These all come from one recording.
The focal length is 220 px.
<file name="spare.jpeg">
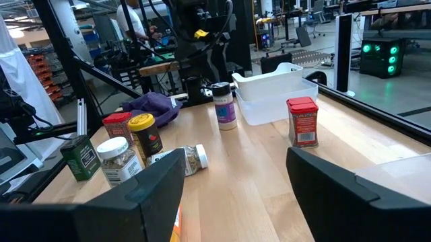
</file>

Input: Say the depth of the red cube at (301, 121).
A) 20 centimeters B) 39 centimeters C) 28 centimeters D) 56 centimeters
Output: B)
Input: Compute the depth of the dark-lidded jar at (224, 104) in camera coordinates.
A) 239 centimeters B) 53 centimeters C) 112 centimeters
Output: B)
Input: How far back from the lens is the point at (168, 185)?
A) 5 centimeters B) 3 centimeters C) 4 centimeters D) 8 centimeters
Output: D)
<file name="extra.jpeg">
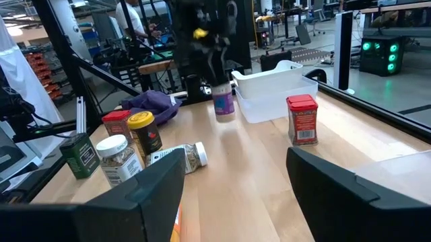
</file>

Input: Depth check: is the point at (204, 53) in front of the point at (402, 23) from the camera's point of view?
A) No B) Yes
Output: B)
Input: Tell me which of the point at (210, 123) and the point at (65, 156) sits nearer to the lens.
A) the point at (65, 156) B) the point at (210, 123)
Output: A)
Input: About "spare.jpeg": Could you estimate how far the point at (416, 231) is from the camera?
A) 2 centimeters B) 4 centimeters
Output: B)
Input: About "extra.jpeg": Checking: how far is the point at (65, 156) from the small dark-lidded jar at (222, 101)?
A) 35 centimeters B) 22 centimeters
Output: A)
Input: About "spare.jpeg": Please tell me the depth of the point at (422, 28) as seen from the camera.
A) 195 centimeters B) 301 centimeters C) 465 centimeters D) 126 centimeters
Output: B)
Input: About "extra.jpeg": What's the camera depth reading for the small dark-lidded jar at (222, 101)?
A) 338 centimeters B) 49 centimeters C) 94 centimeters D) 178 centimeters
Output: B)
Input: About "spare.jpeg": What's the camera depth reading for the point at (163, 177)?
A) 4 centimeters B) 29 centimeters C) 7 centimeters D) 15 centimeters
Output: C)
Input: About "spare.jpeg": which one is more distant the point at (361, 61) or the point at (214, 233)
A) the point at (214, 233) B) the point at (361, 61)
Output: B)
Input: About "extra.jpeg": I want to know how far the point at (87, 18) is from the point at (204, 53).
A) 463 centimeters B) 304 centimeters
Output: A)
